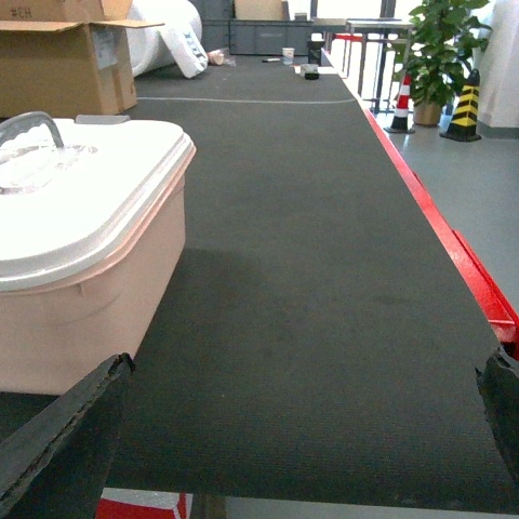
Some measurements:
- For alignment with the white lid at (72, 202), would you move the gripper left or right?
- left
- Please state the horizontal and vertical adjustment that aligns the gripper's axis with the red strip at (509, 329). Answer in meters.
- 0.250 meters right; 0.217 meters down
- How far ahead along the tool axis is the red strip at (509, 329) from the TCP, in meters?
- 0.294 meters
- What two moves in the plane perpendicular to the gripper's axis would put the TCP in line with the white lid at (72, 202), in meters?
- 0.153 meters left; 0.047 meters down
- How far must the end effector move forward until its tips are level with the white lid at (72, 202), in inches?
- 8.7 inches
